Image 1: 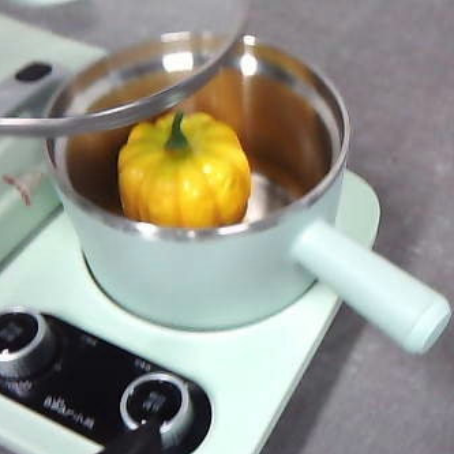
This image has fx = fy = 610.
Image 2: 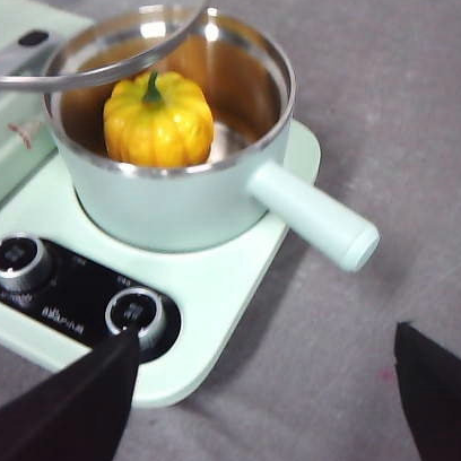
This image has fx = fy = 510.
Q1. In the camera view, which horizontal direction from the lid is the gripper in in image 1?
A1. right

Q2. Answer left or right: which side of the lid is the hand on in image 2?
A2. right

